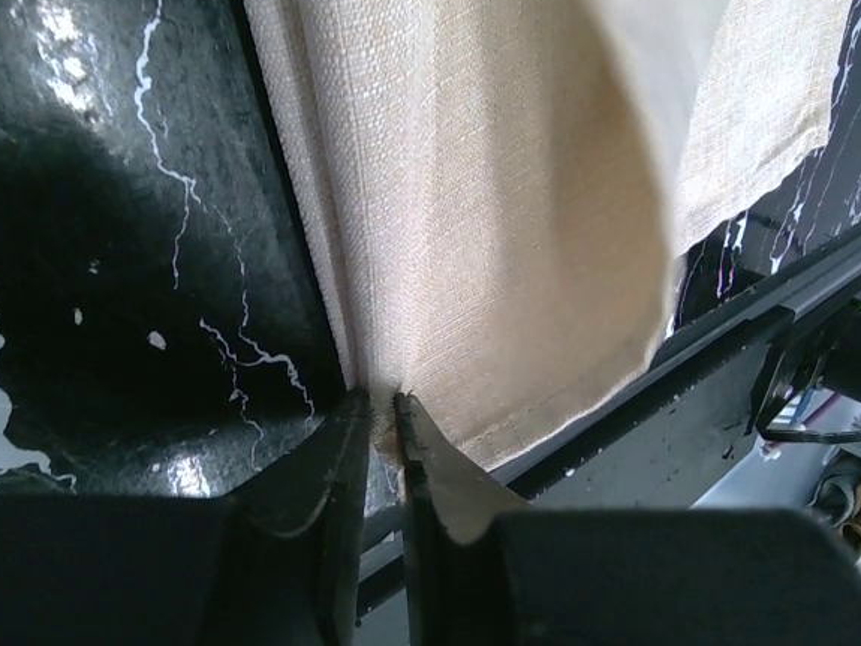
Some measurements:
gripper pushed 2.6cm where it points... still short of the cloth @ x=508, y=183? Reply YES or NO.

YES

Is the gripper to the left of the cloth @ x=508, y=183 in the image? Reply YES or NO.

YES

